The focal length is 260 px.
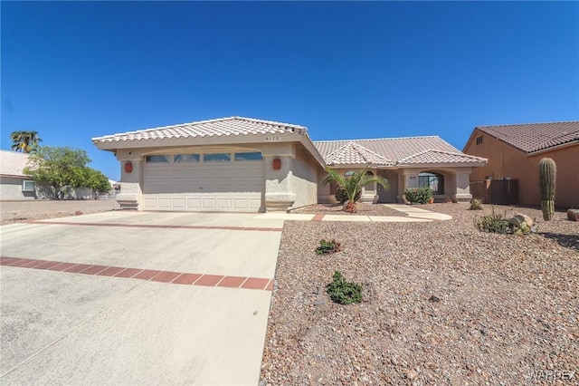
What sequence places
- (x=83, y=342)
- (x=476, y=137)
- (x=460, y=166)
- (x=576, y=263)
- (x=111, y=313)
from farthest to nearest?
(x=476, y=137), (x=460, y=166), (x=576, y=263), (x=111, y=313), (x=83, y=342)

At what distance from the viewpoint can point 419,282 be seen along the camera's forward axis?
11.4 ft

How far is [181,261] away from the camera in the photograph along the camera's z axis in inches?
169

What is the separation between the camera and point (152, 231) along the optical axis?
250 inches

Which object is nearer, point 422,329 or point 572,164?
point 422,329

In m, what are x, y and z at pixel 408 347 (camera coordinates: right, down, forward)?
(1.01, 1.31, 2.23)

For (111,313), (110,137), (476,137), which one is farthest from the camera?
(476,137)

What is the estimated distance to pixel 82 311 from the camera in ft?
9.23

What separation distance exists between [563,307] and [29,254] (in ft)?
25.6

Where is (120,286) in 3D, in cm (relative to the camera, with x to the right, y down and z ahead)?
(-217, 120, 339)

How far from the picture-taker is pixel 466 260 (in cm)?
417

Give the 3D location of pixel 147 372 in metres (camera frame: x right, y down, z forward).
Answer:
(-1.06, 1.34, 1.96)

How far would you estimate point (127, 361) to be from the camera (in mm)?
2072

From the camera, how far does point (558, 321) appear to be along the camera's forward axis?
2594 millimetres

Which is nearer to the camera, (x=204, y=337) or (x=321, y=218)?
(x=204, y=337)

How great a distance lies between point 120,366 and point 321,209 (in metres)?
10.2

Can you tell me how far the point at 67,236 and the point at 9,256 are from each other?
1.25 meters

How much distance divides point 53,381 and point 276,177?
8.25 meters

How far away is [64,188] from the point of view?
3284 cm

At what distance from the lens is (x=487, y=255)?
4.33 meters

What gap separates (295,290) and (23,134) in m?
61.0

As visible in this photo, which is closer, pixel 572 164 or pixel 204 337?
pixel 204 337

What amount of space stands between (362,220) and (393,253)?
3.36 metres
